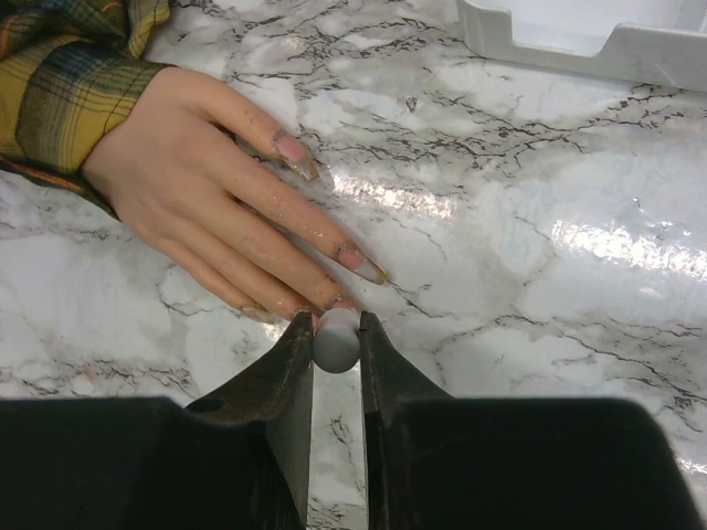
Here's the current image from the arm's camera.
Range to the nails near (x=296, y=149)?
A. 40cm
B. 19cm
B.

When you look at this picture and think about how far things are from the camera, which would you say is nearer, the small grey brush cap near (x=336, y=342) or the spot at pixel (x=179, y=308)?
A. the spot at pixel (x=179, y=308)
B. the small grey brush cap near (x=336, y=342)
B.

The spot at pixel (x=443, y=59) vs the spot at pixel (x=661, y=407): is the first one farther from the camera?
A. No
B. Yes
B.

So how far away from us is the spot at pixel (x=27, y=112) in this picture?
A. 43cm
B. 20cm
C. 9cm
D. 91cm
B.

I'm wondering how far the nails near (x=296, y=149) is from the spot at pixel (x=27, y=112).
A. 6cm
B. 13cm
B.

